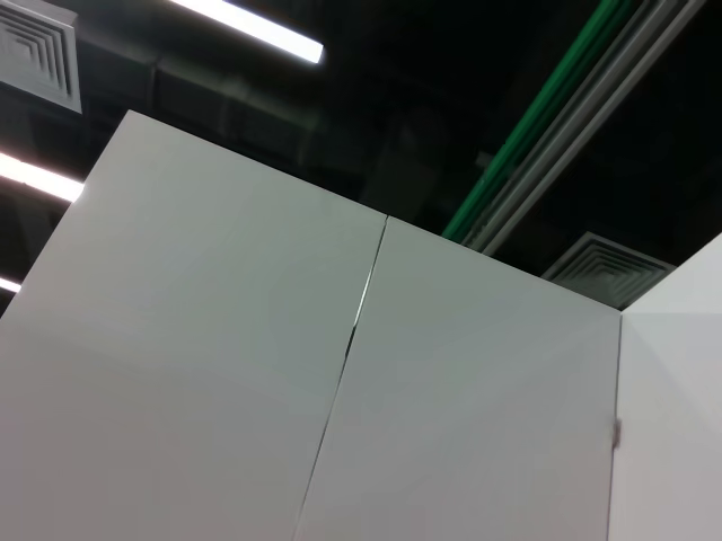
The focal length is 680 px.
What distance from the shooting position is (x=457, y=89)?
86.88 inches

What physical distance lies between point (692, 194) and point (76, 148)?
8.047 feet

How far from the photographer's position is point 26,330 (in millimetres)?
758

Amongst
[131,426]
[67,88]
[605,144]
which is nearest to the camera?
[131,426]

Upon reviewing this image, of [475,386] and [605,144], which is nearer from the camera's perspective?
[475,386]

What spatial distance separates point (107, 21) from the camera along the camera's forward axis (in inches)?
92.08

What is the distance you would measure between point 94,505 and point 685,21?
1561 millimetres

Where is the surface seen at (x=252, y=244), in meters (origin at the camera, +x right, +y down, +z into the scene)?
(-0.150, -0.037, 0.881)

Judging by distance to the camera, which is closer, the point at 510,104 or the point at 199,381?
the point at 199,381

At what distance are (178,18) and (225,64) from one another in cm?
20.8

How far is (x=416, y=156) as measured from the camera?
250.4cm

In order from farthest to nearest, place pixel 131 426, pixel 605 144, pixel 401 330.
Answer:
pixel 605 144 → pixel 401 330 → pixel 131 426

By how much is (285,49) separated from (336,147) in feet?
1.44

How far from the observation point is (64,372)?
0.75 metres

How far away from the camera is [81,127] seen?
2848 millimetres

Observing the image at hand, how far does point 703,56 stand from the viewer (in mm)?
1842

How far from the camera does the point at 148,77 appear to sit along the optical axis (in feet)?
8.24

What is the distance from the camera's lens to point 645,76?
1727mm

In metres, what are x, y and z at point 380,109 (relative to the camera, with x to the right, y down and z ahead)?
(0.042, -0.564, 2.367)

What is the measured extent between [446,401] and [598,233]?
73.97 inches

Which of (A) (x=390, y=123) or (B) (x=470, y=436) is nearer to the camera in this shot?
(B) (x=470, y=436)

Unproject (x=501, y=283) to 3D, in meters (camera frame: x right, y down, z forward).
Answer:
(0.191, 0.016, 0.980)

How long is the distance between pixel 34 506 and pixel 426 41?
1761mm
